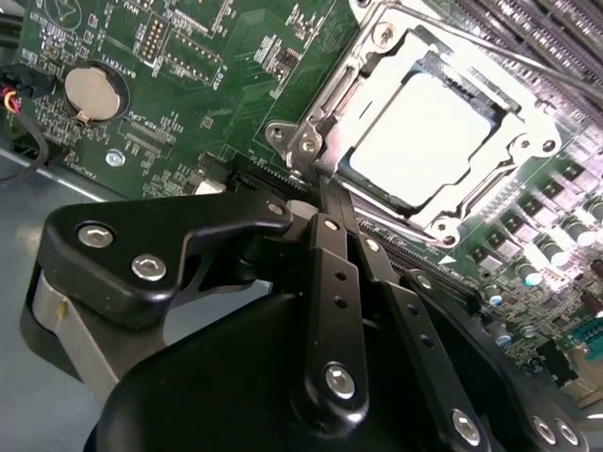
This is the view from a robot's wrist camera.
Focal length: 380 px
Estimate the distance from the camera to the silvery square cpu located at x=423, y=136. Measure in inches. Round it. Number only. 6
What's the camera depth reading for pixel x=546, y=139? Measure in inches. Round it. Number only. 6
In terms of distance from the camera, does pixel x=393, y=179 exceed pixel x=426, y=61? Yes
